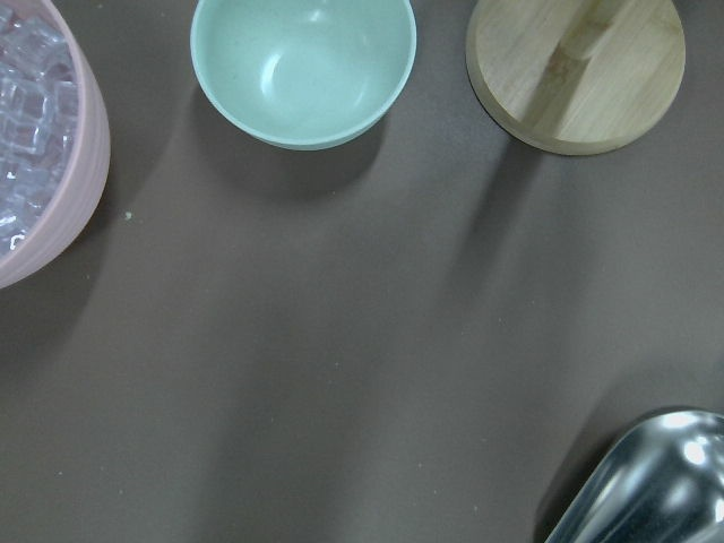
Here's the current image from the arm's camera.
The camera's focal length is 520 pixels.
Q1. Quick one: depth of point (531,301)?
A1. 34.7 centimetres

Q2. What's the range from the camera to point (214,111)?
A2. 36.6 centimetres

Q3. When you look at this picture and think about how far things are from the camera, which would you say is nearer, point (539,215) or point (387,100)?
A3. point (387,100)

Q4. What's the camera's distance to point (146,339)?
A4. 34.4 centimetres

